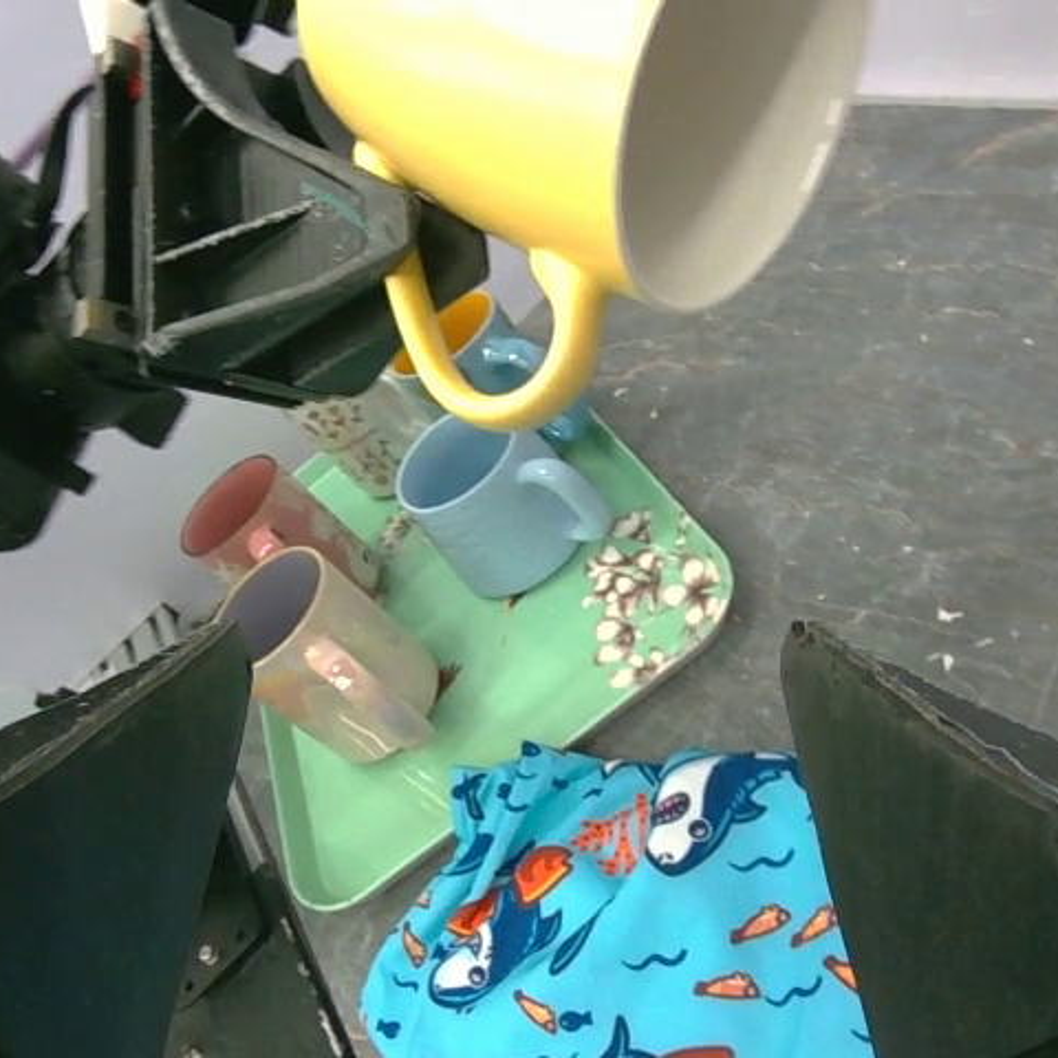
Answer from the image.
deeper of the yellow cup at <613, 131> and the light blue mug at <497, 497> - The light blue mug.
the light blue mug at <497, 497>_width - 0.13 m.
